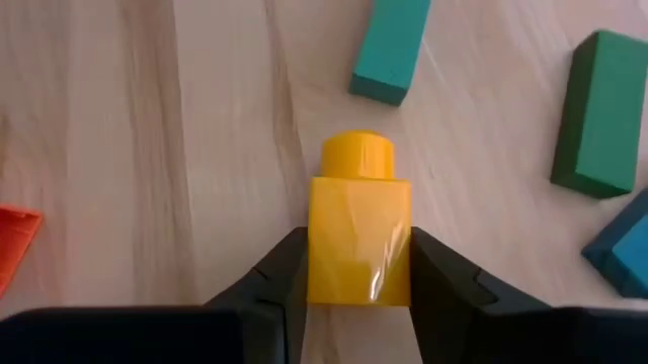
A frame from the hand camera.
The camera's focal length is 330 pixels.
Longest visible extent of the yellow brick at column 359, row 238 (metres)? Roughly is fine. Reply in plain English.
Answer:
The length of the yellow brick at column 359, row 238 is about 0.05 metres.
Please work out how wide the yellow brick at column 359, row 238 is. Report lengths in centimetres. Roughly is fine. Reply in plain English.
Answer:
Measured across, the yellow brick at column 359, row 238 comes to 3 centimetres.
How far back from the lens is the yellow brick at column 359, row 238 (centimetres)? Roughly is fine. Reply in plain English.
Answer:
The distance from the camera to the yellow brick at column 359, row 238 is 9 centimetres.
